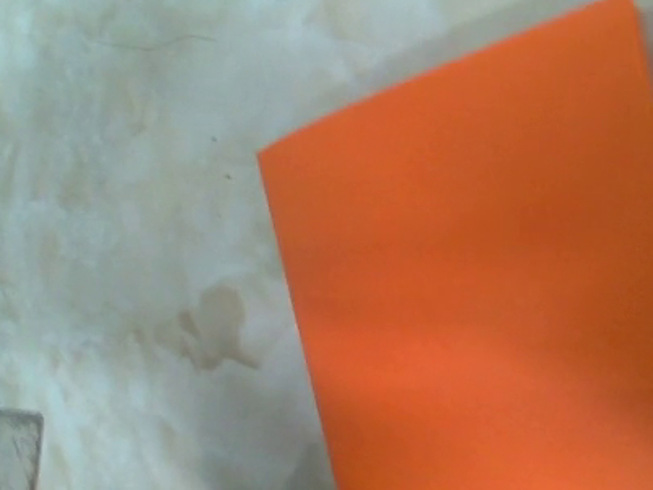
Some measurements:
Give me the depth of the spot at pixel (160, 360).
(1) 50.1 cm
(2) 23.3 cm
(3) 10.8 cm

2

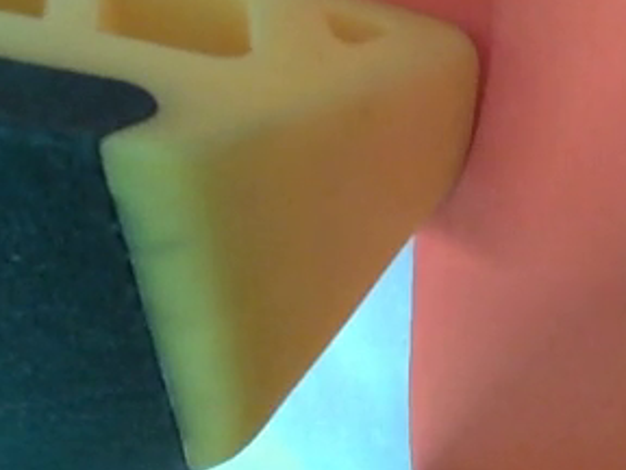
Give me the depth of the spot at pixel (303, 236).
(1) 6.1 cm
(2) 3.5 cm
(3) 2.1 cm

1

